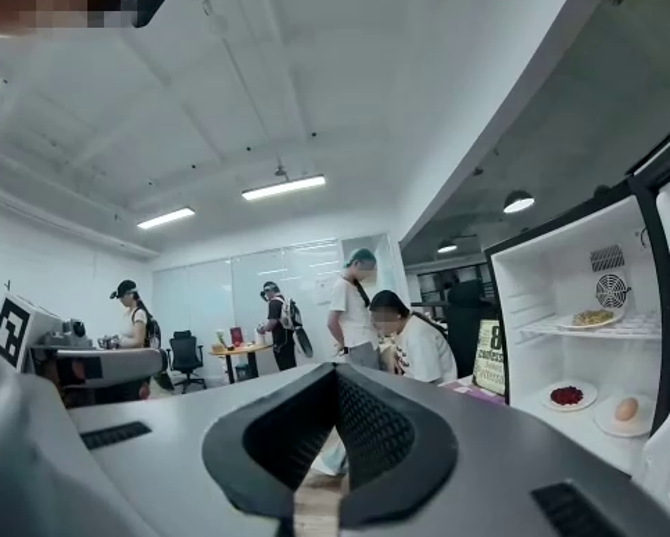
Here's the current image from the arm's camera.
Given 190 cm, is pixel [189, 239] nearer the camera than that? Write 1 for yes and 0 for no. 0
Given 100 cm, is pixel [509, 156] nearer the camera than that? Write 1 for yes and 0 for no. 0
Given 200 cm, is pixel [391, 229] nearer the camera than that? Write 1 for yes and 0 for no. 0
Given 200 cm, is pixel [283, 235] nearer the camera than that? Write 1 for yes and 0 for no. 0
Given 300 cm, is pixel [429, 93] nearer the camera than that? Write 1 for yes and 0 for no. 1
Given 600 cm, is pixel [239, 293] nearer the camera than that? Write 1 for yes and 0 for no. 1
